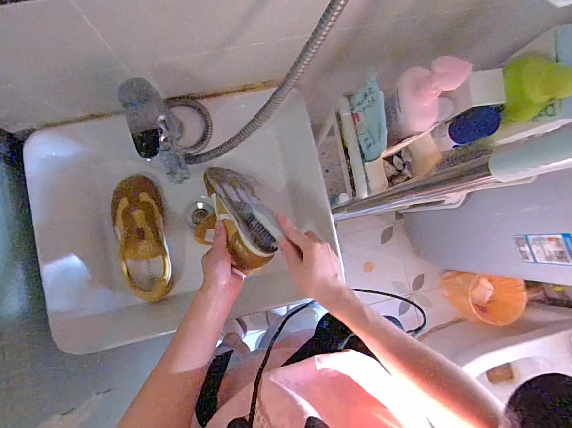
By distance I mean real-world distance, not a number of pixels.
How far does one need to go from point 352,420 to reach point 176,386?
182mm

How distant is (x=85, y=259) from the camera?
532 millimetres

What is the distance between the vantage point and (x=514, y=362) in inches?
36.84

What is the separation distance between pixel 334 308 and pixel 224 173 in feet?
0.977

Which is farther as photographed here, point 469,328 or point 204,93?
point 469,328

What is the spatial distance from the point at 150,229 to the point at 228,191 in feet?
0.555

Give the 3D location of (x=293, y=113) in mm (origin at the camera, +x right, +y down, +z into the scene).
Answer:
(14, -172, 544)

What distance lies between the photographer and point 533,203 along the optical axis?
72.0 cm

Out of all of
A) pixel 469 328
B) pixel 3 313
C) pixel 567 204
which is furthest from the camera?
pixel 469 328

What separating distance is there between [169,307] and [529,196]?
0.800 metres

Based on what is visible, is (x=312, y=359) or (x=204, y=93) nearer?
(x=312, y=359)

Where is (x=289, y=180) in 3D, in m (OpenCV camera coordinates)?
(0.006, -0.062, 0.587)

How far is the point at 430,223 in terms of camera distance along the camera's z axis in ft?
3.642

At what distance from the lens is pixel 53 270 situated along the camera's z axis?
477mm

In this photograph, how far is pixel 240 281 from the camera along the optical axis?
455 mm

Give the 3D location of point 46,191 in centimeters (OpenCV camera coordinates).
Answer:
(-36.4, -3.4, 48.8)

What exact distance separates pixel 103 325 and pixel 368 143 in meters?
0.496

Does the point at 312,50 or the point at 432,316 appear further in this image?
the point at 432,316

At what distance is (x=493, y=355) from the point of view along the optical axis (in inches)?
38.48

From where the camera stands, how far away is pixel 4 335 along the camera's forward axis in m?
0.413

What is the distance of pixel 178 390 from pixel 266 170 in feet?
1.294

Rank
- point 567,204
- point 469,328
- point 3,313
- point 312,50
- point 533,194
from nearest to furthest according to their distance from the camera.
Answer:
1. point 312,50
2. point 3,313
3. point 567,204
4. point 533,194
5. point 469,328

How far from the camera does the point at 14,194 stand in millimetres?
484
